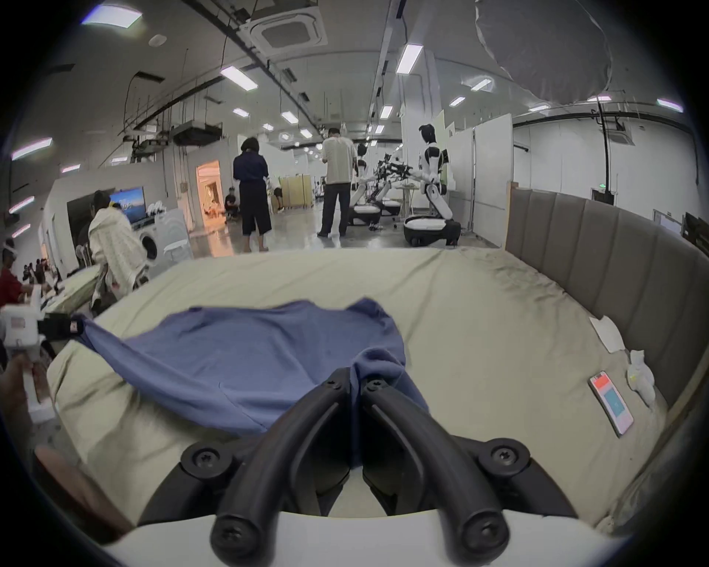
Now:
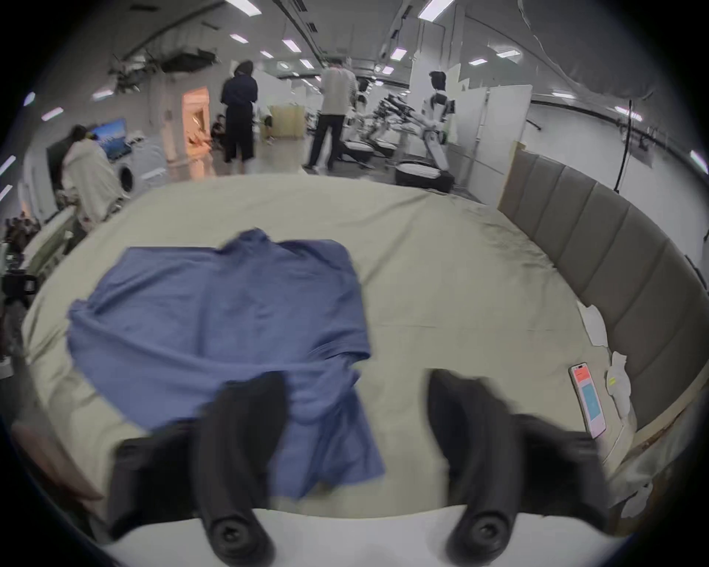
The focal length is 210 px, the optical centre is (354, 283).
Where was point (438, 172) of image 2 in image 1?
[443, 222]
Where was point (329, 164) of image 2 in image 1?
[341, 230]
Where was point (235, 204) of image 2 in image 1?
[273, 282]
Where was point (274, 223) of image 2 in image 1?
[316, 296]
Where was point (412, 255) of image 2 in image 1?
[439, 315]
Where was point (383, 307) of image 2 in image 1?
[424, 363]
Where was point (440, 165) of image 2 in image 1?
[444, 215]
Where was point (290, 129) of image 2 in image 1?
[300, 198]
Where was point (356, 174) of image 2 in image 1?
[369, 236]
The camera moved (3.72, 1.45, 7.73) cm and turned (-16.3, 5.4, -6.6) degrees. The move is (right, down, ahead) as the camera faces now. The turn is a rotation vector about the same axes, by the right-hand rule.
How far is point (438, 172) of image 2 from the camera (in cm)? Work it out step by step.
Match in image 1: (443, 222)
Lens distortion: too large to triangulate
Estimated depth ≈ 209.5 cm
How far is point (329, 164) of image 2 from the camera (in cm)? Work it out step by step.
Match in image 1: (341, 230)
Lens distortion: too large to triangulate
Estimated depth ≈ 278.2 cm
